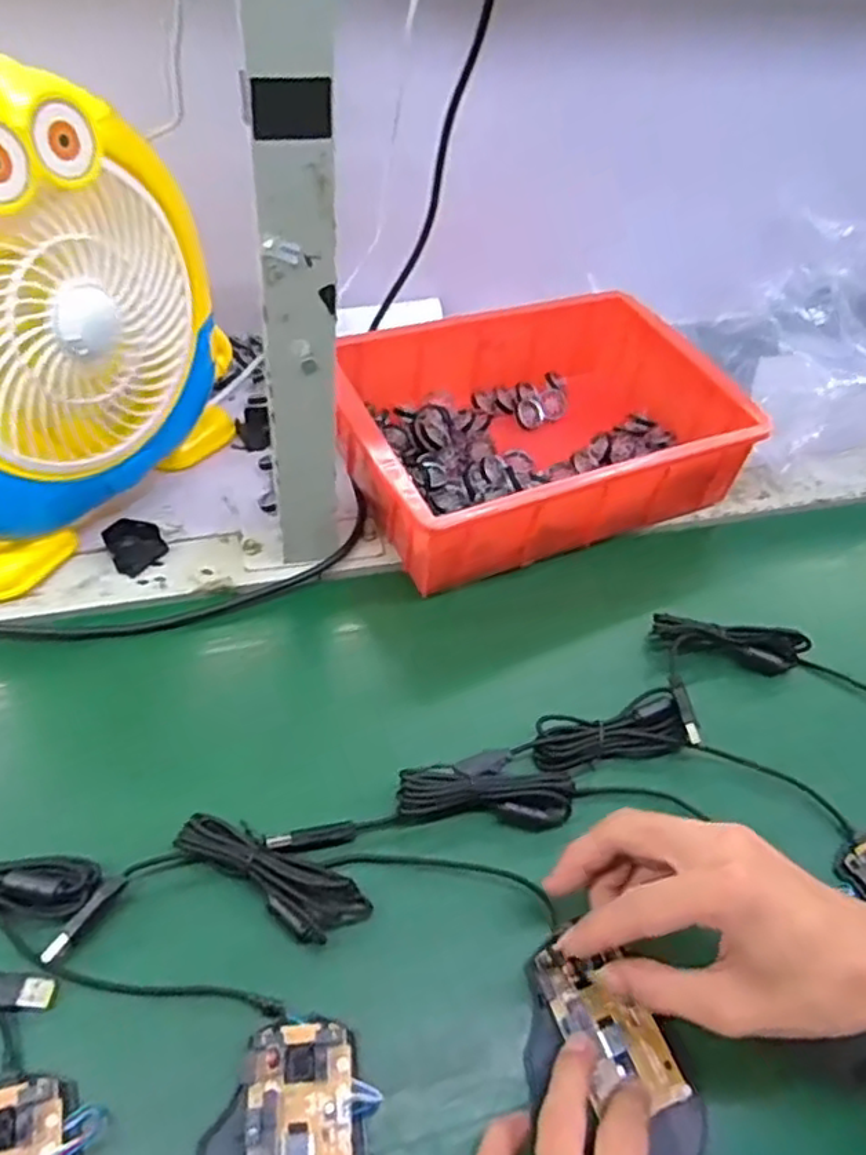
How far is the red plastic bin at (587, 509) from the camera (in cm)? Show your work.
Edge pixels: (352, 479), (717, 366)
Physical size ≈ 29.5 cm
Apparent size = √((717 - 352)² + (479 - 366)²) = 382 px
Focal length ≈ 790 px
Distance = focal length × physical size / apparent size = 790 × 29.5 / 382 = 61.0 cm
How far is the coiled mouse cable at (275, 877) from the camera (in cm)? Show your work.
Edge pixels: (178, 833), (366, 920)
Physical size ≈ 10.8 cm
Apparent size = √((366 - 178)² + (920 - 833)²) = 207 px
Distance = focal length × physical size / apparent size = 790 × 10.8 / 207 = 41.2 cm
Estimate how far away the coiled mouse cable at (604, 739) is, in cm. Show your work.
Edge pixels: (531, 754), (692, 713)
Physical size ≈ 10.2 cm
Apparent size = √((692 - 531)² + (754 - 713)²) = 166 px
Distance = focal length × physical size / apparent size = 790 × 10.2 / 166 = 48.5 cm
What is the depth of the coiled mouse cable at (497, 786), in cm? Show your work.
Edge pixels: (398, 783), (576, 794)
Physical size ≈ 10.2 cm
Apparent size = √((576 - 398)² + (794 - 783)²) = 178 px
Distance = focal length × physical size / apparent size = 790 × 10.2 / 178 = 45.3 cm
